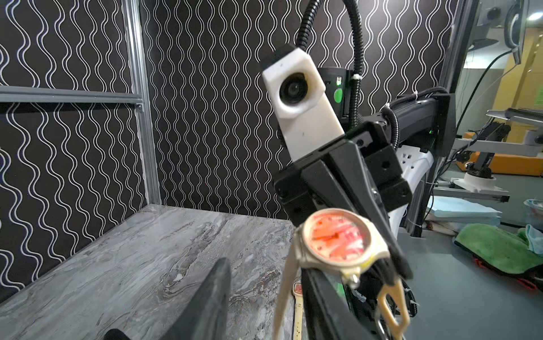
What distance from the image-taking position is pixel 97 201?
2.015 ft

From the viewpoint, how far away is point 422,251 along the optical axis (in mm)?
592

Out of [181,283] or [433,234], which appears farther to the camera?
[433,234]

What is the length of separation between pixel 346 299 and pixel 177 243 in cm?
48.4

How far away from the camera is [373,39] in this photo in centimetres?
57.9

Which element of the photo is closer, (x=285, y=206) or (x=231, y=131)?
(x=285, y=206)

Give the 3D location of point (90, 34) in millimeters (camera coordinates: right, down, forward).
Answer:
(-525, -350, 560)

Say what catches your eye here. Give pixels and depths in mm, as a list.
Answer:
- red-smeared dial (338, 238): 85 mm

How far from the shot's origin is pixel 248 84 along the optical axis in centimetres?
66.9

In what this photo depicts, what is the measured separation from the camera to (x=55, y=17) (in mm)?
479

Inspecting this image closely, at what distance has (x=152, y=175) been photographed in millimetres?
815

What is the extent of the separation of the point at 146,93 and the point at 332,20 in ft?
2.319

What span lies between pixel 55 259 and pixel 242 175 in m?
0.568

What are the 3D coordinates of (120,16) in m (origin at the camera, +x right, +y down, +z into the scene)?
(-0.504, -0.465, 0.650)

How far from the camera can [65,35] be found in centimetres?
50.0

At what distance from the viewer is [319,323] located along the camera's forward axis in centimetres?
6.8

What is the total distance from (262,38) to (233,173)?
464mm

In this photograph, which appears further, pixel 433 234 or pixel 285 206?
pixel 433 234
